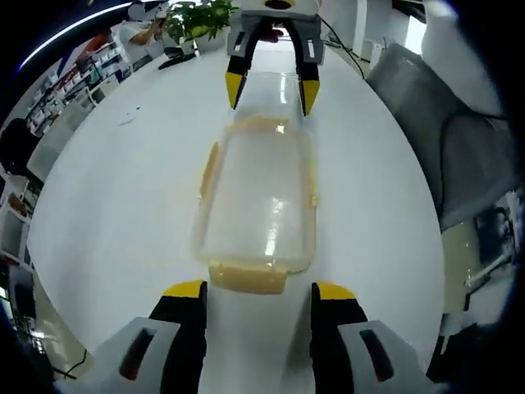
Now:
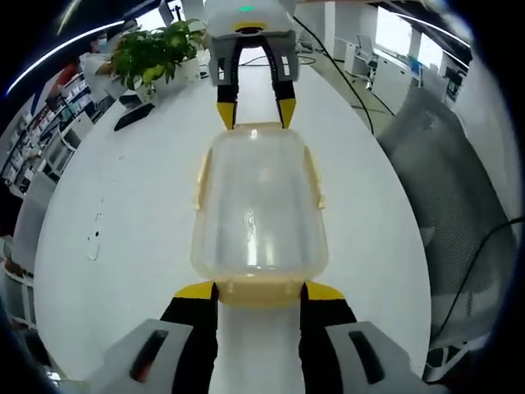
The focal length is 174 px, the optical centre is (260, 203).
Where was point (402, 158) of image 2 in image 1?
[383, 91]
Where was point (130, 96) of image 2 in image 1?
[175, 48]
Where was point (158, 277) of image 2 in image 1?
[187, 113]
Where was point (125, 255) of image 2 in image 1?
[162, 110]
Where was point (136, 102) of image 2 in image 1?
[179, 53]
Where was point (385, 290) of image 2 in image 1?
[362, 134]
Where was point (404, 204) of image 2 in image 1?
[379, 107]
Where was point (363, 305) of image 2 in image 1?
[343, 134]
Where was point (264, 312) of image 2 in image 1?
[262, 120]
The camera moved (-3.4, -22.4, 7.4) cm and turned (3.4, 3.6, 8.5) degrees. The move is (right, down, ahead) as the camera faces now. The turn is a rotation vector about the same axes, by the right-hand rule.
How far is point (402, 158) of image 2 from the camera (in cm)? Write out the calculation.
Match in image 1: (383, 91)
Lens distortion: too large to triangulate
Depth by eye ≈ 26.1 cm
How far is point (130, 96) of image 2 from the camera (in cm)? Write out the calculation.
Match in image 1: (175, 48)
Lens distortion: too large to triangulate
Depth by eye ≈ 45.3 cm
